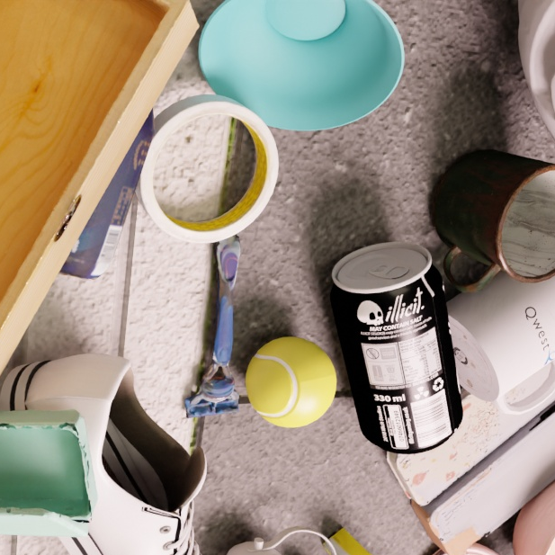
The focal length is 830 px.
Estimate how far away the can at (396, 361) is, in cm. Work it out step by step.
Edge pixels: (377, 243), (418, 452)
Real size: about 15.9 cm
Apparent size = sqrt((418 - 377)^2 + (452 - 243)^2) = 213 px
Depth = focal length * real size / apparent size = 830 * 15.9 / 213 = 62.0 cm
